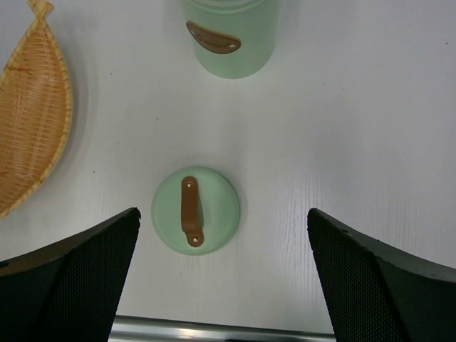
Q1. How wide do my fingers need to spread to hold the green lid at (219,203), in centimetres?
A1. About 10.5cm

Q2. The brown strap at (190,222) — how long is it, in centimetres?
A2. About 8.1cm

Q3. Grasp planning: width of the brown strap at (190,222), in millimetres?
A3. About 20mm

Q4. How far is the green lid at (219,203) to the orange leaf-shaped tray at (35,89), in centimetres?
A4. About 28.5cm

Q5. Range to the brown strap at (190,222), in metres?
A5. About 0.306m

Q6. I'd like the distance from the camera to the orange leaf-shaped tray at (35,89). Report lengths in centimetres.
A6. About 36.2cm

